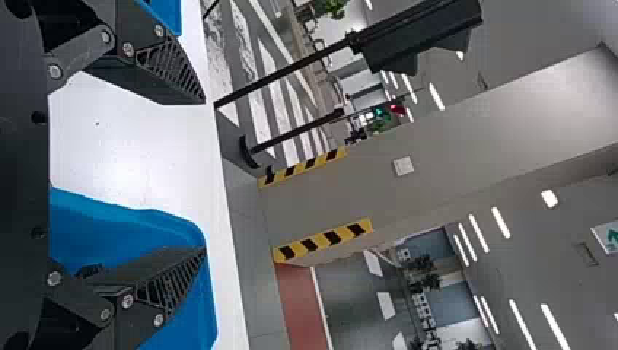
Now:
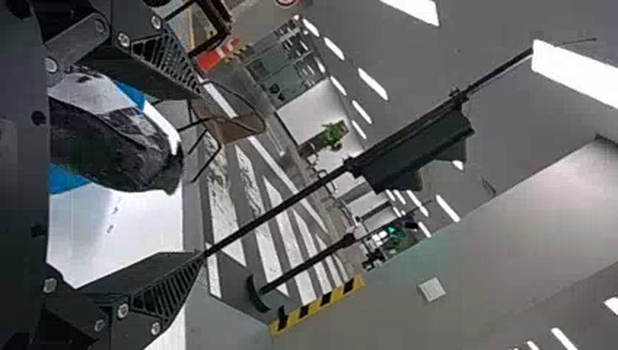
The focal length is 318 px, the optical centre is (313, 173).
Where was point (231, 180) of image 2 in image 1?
[225, 38]
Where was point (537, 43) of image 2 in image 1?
out of view
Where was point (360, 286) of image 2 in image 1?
[343, 156]
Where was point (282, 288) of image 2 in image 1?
[270, 150]
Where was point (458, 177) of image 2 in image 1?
[456, 67]
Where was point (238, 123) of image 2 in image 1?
out of view
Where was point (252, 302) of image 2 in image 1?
[244, 159]
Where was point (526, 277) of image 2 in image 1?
[485, 166]
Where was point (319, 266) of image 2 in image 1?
[305, 136]
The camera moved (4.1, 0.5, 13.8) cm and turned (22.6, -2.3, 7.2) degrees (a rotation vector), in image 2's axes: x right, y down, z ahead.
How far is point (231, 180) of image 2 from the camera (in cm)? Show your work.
Same point in image 1: (225, 38)
Lens distortion: small
Corrected for the turn = (225, 38) rotated by (-22.6, 2.3, -7.2) degrees = (237, 181)
Shift in x = 237 − 231 = 6 px, too small to triangulate
Depth ≈ 348.4 cm
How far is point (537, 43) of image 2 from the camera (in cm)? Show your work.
Same point in image 1: out of view, so can't triangulate
Depth ≈ 209.5 cm
